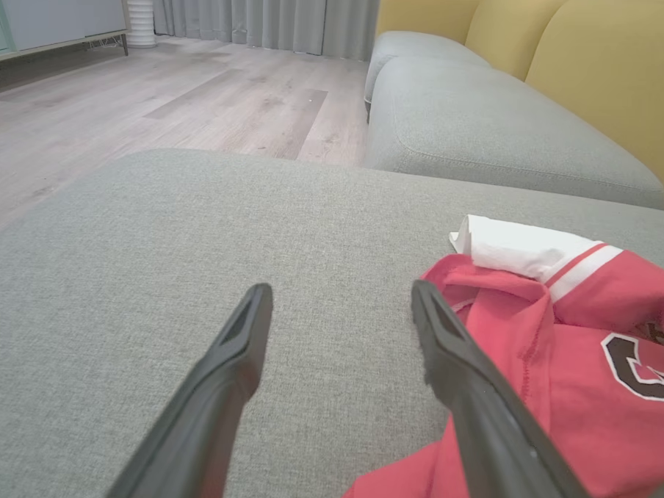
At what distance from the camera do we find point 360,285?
267 mm

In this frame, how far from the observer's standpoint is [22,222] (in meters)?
0.33

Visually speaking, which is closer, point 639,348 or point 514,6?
point 639,348

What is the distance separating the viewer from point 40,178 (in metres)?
1.11

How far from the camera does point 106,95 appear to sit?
6.085 ft

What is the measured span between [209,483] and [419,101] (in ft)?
3.00

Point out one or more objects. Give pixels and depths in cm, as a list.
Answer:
- wooden floor [91, 114]: 160.5 cm
- garment [604, 334]: 19.7 cm

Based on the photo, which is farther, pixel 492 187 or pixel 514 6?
pixel 514 6

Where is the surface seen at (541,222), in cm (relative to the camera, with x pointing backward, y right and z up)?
(-36.5, 21.7, 2.7)

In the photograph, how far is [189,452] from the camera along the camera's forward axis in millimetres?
59

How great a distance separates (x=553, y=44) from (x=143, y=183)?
60.80 inches

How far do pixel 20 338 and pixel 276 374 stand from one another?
0.526 feet

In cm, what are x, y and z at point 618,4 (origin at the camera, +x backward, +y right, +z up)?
(-99.7, 83.1, 71.1)

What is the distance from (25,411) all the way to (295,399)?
0.464ft

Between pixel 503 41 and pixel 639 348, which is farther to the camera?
pixel 503 41

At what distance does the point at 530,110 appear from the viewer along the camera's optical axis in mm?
887

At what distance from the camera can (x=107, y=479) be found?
6.36 inches

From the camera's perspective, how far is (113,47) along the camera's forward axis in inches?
112.02
